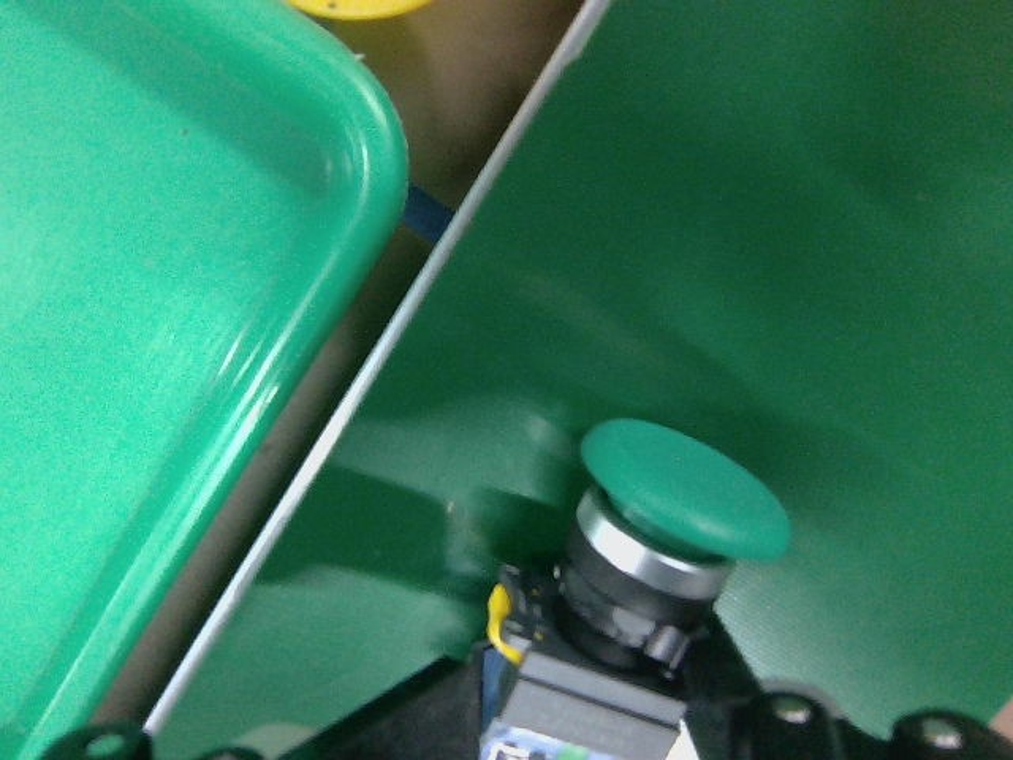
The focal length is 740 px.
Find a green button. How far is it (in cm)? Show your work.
Location: (681, 491)
Edges: (580, 445), (786, 548)
Size in pixels = sqrt((786 - 580)**2 + (548 - 445)**2) = 230 px
Real size ~ 3.9 cm
Depth = focal length * real size / size in pixels = 740 * 3.9 / 230 = 12.5 cm
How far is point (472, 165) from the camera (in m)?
0.19
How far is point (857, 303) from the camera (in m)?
0.14
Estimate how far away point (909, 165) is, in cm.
13.0
